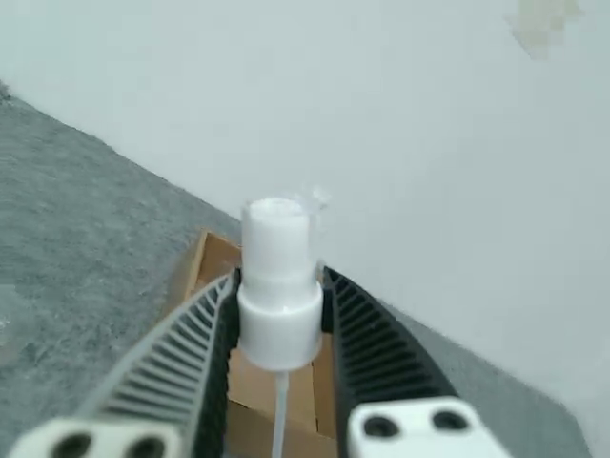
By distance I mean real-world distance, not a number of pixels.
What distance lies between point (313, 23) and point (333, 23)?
0.067 feet

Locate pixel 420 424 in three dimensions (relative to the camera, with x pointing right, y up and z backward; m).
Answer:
(0.020, -0.032, -0.073)

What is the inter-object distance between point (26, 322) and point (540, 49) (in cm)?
53.5

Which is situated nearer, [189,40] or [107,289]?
[107,289]

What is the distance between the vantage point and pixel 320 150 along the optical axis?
0.50m

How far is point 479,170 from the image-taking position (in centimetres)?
52.6

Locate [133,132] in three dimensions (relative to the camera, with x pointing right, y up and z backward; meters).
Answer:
(-0.188, 0.109, -0.475)

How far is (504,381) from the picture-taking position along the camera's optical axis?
66.9 cm

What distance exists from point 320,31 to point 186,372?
16.61 inches

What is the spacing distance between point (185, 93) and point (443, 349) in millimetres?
486

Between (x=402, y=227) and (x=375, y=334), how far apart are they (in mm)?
471

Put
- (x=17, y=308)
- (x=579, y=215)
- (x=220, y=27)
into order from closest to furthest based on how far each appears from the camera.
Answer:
1. (x=17, y=308)
2. (x=220, y=27)
3. (x=579, y=215)

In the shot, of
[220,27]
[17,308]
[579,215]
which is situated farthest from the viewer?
[579,215]

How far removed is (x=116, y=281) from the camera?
345 mm

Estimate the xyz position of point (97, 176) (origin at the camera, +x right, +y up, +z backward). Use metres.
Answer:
(-0.209, 0.056, -0.435)

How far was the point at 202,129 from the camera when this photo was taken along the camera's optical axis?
479 mm

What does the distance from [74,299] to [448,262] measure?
1.510 ft

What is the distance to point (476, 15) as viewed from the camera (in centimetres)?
44.3

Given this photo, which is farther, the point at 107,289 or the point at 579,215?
the point at 579,215

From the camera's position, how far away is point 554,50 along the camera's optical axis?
0.47 meters

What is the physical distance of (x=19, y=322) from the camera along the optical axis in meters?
0.27

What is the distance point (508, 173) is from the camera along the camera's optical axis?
531 mm

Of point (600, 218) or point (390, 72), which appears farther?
point (600, 218)
